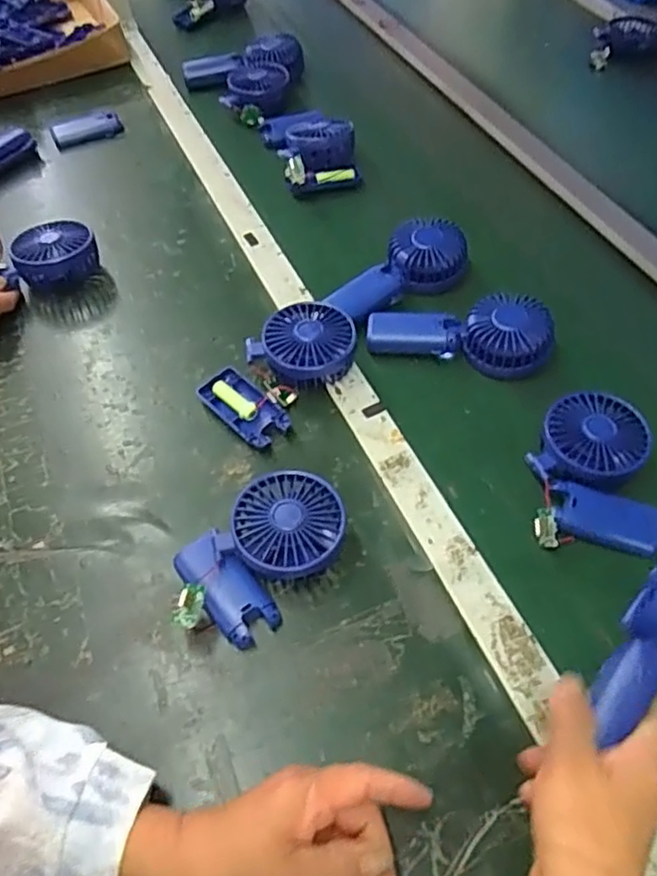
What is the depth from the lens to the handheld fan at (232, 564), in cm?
52.3
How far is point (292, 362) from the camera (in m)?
0.612
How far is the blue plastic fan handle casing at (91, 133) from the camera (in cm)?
92.6
